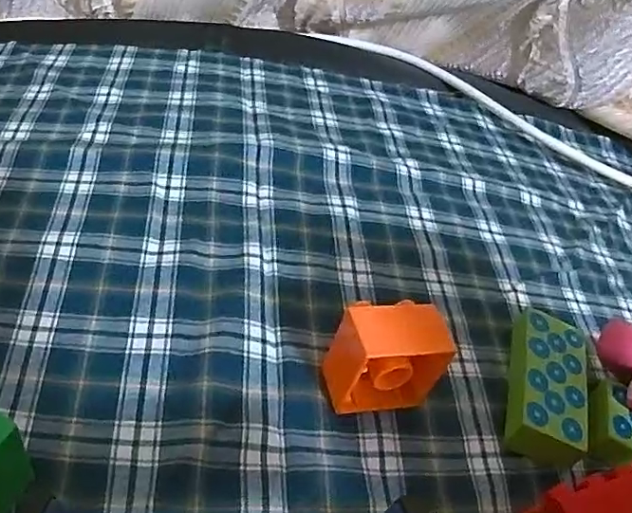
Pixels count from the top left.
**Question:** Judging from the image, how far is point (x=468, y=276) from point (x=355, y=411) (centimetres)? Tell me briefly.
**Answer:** Taking depth into account, point (x=468, y=276) and point (x=355, y=411) are 9.6 centimetres apart.

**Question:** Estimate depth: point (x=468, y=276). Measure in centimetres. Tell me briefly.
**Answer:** Point (x=468, y=276) appears at a camera distance of 24.9 centimetres.

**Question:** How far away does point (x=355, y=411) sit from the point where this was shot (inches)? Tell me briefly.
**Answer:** Along the camera's viewing axis, point (x=355, y=411) is 7.1 inches out.

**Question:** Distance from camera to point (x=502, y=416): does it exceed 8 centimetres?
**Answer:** Yes

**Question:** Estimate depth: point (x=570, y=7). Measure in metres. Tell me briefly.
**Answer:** Point (x=570, y=7) sits 0.321 metres from the camera.

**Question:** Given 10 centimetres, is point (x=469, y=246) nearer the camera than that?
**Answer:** No

